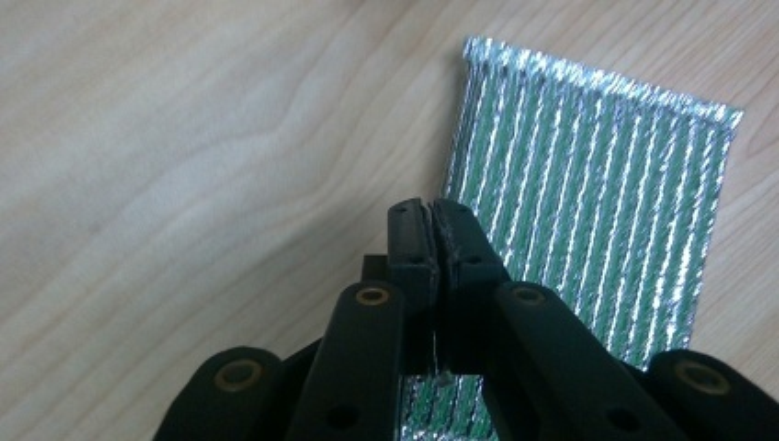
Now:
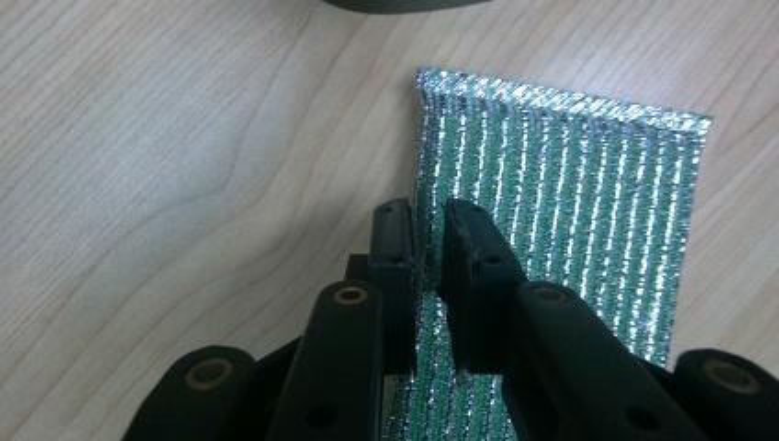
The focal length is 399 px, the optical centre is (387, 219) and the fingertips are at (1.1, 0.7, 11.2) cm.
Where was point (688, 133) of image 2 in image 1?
[719, 122]
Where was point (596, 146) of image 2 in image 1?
[625, 132]
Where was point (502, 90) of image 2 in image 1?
[543, 64]
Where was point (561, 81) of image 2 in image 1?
[604, 61]
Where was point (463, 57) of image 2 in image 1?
[515, 30]
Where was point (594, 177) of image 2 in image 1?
[620, 169]
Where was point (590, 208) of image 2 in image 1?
[614, 201]
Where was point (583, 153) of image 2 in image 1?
[611, 140]
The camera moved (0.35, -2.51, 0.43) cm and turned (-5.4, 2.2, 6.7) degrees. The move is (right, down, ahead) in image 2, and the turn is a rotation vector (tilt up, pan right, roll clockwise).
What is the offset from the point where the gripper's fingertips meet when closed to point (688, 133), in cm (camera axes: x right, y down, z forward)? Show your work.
In image 1: (719, 122)
Lens distortion: small
Without the rotation = (719, 122) rotated by (5.4, -2.2, -6.7) degrees = (688, 47)
Parallax in y = 47 − 133 = -86 px
Pixels from centre = 47 − 219 = -172 px
Depth = (focal length × move down − pixels from centre × move ahead) / parallax = (399 × (-2.51) − (-172) × 0.43) / (-86) = (-1001.49 − (-73.96)) / (-86) = -927.53 / (-86) = 10.8 cm
Right of the camera = (x − centre x) × depth / focal length = (688 − 387) × 10.8 / 399 = 8.1 cm
Down from the camera = (y − centre y) × depth / focal length = (133 − 219) × 10.8 / 399 = -2.3 cm
From the fingertips = (right, down, depth) − fingertips = (8.1, -2.3, 10.8) − (1.1, 0.7, 11.2) = (7.0, -3.0, -0.4) cm
Would closing now pinch that exact spot? no
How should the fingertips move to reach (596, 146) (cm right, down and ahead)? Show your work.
In image 1: (625, 132)
Lens distortion: small
Without the rotation = (625, 132) rotated by (5.4, -2.2, -6.7) degrees = (597, 67)
Parallax in y = 67 − 146 = -79 px
Pixels from centre = 67 − 219 = -152 px
Depth = (focal length × move down − pixels from centre × move ahead) / parallax = (399 × (-2.51) − (-152) × 0.43) / (-79) = (-1001.49 − (-65.36)) / (-79) = -936.13 / (-79) = 11.8 cm
Right of the camera = (x − centre x) × depth / focal length = (596 − 387) × 11.8 / 399 = 6.2 cm
Down from the camera = (y − centre y) × depth / focal length = (146 − 219) × 11.8 / 399 = -2.2 cm
From the fingertips = (right, down, depth) − fingertips = (6.2, -2.2, 11.8) − (1.1, 0.7, 11.2) = (5.1, -2.9, 0.6) cm
Would closing now pinch that exact spot? no
